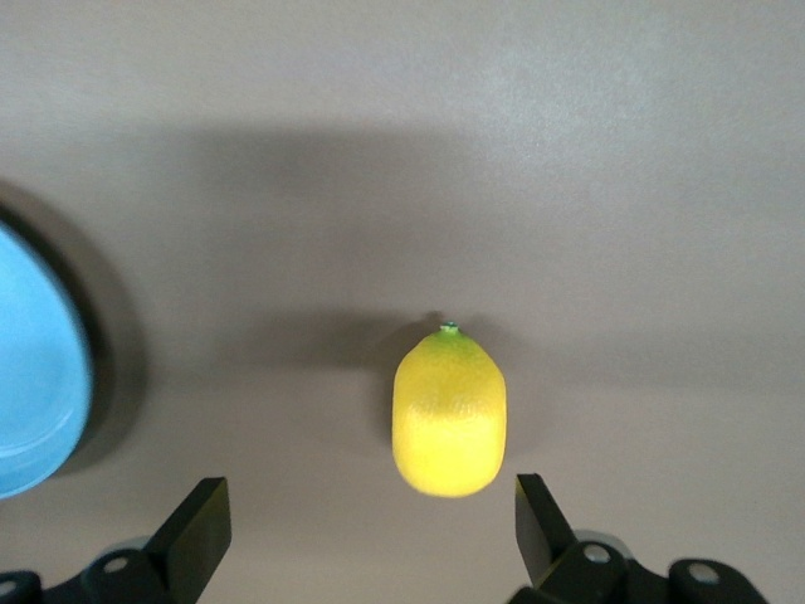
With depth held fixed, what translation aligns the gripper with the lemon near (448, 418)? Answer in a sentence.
It needs 3 cm right and 0 cm up.
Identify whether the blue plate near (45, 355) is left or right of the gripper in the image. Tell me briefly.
Should be left.
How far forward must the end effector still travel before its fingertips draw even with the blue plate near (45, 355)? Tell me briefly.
Close to 12 cm.
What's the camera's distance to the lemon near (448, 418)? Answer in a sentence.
It's about 22 cm away.
